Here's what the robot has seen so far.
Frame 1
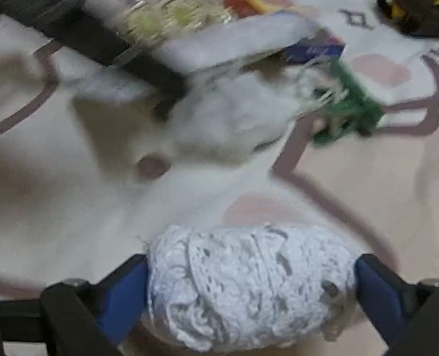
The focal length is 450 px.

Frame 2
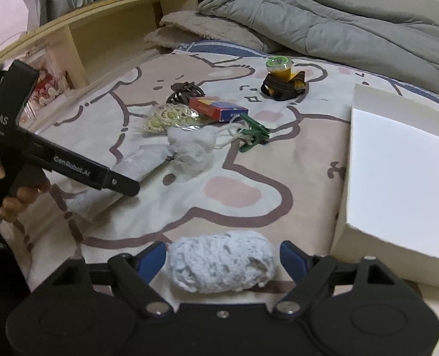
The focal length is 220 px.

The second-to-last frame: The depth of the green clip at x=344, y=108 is 26.7 cm.
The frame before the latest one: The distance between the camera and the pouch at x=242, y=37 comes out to 25.1 cm.
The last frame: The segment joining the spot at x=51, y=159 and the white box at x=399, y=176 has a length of 36.8 cm.
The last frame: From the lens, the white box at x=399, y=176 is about 21.5 cm away.
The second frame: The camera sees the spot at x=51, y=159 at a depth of 13.6 cm.
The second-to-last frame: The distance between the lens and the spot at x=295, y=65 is 31.7 cm.
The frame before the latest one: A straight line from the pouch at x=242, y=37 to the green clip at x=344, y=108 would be 7.7 cm long.
